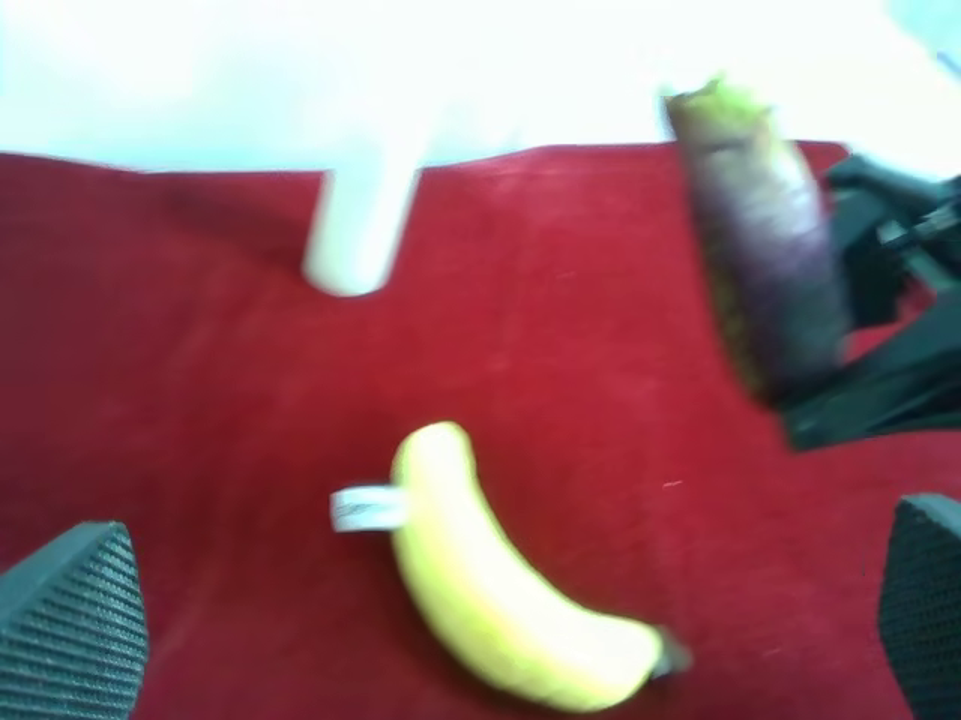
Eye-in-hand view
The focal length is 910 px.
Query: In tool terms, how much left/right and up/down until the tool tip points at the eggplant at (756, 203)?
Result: 8.6 centimetres to the right / 0.2 centimetres up
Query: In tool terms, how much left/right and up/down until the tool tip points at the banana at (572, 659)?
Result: 4.0 centimetres to the right / 22.7 centimetres down
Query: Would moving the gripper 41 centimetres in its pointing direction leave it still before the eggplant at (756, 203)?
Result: No
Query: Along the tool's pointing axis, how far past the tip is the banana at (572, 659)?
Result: 24.0 centimetres
